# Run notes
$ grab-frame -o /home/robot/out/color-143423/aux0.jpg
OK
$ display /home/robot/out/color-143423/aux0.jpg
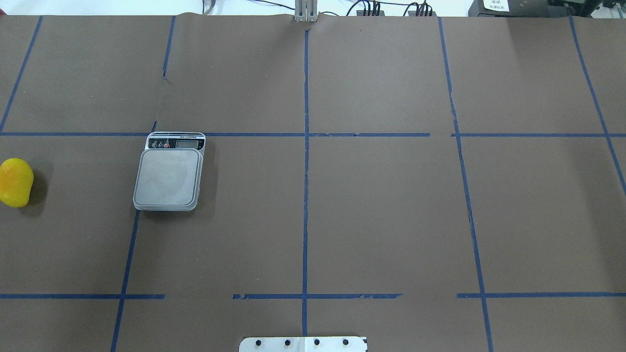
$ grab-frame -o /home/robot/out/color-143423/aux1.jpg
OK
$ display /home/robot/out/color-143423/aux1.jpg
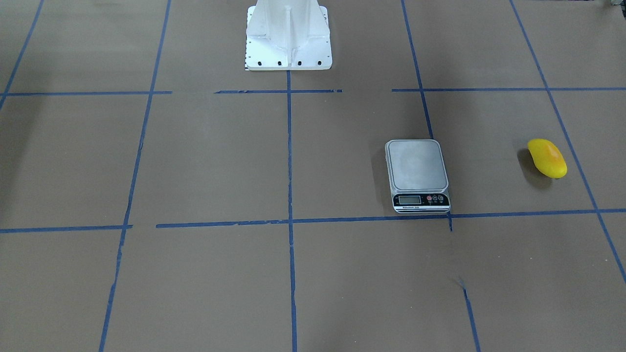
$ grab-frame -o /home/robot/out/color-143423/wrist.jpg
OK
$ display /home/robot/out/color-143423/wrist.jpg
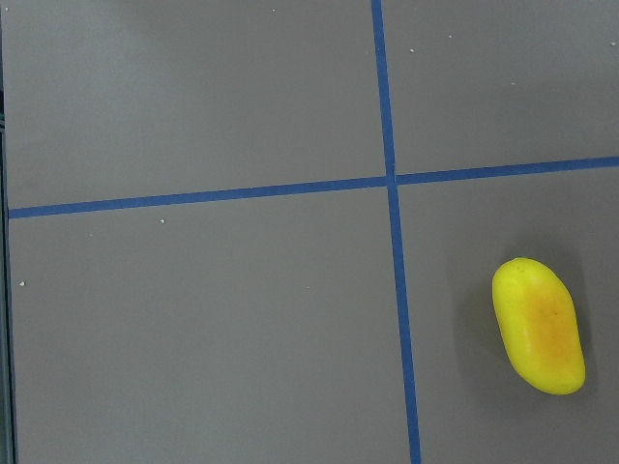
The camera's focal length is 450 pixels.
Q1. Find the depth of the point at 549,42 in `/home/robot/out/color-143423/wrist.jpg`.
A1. about 0.429 m

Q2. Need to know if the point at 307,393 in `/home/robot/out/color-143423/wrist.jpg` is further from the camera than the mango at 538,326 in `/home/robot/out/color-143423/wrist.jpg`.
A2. yes

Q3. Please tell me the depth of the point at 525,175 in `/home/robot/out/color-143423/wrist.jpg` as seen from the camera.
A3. about 0.425 m

